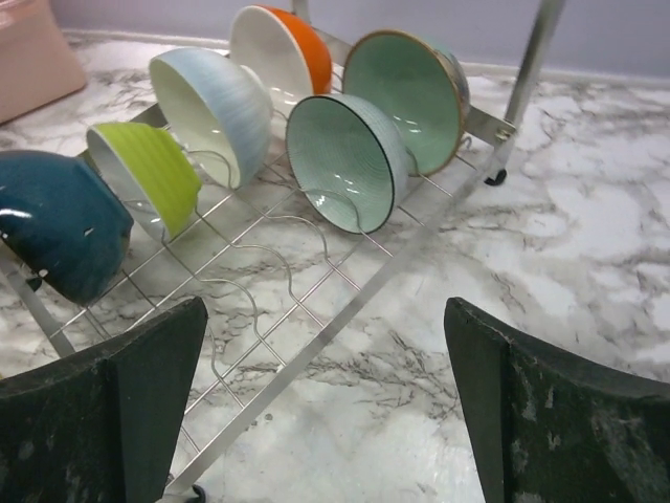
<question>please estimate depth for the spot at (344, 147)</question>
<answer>About 338 mm from the camera.</answer>
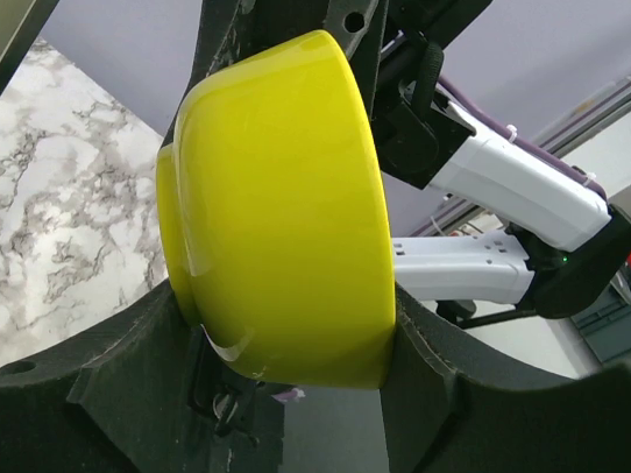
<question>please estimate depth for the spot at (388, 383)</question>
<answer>About 110 mm from the camera.</answer>
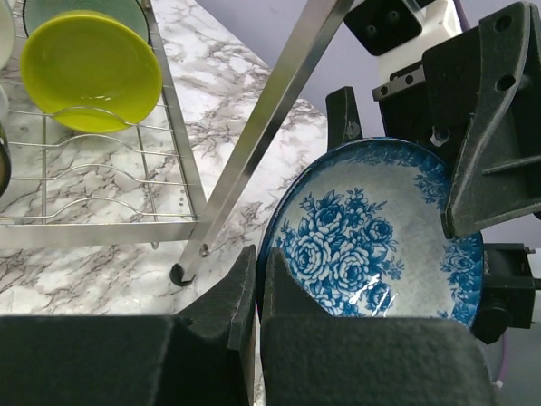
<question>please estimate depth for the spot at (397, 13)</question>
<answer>About 223 mm from the camera.</answer>
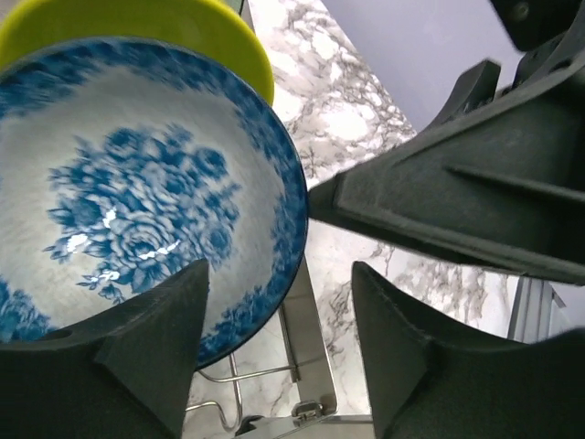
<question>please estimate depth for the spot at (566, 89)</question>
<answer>About 110 mm from the camera.</answer>
